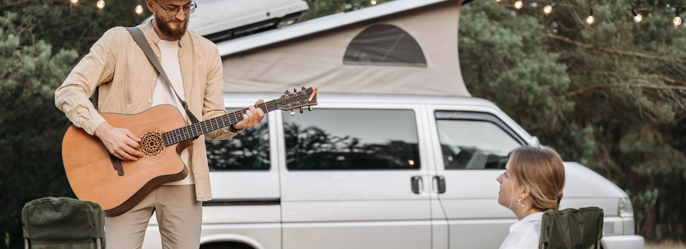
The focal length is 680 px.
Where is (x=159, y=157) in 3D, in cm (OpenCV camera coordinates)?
(-85, 15, 311)

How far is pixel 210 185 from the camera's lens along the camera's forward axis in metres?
3.81

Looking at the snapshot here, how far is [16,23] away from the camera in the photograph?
7916mm

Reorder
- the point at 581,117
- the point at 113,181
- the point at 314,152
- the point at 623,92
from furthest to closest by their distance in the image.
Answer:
the point at 581,117 → the point at 623,92 → the point at 314,152 → the point at 113,181

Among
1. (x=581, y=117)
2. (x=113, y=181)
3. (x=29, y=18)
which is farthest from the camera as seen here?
(x=581, y=117)

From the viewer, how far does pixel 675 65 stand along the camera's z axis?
978 cm

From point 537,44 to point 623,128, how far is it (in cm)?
869

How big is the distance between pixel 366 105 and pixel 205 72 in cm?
231

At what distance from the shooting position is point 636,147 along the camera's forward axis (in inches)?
703

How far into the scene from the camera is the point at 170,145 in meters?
3.15

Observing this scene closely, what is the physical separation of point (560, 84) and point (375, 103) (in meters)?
4.98

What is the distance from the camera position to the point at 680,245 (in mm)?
13400

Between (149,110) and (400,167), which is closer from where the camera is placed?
(149,110)

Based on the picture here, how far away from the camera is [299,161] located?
5.23 meters

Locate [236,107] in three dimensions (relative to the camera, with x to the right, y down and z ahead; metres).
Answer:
(-0.81, -0.13, 5.14)

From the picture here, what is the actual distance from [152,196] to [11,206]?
9200mm

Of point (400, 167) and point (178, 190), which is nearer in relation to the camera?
point (178, 190)

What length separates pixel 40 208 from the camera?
2.74 m

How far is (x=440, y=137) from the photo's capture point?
5578 mm

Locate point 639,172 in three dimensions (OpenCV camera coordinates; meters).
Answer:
(7.87, 1.29, 18.28)

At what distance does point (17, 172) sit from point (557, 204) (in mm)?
9879

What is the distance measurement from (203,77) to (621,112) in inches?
424

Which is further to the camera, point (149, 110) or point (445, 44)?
point (445, 44)
